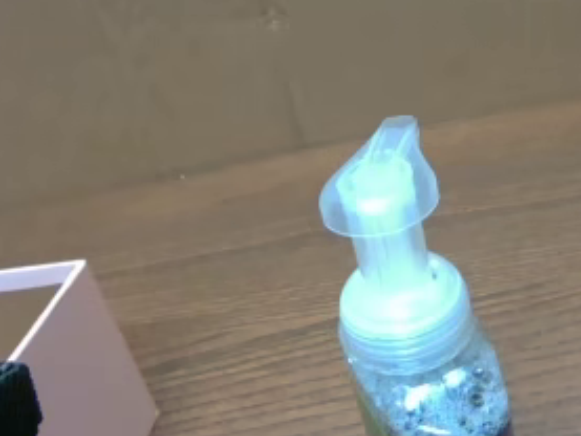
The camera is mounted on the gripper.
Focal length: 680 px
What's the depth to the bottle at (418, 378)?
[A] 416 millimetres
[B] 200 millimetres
B
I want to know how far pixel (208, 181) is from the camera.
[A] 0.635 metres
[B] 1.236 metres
A
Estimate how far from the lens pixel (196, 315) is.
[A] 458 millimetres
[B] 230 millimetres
A
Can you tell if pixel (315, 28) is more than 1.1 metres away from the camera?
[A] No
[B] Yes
A
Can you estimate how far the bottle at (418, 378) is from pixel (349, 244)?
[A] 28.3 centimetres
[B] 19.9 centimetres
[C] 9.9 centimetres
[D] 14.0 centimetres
A
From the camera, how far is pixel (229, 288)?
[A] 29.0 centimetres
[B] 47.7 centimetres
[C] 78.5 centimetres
B
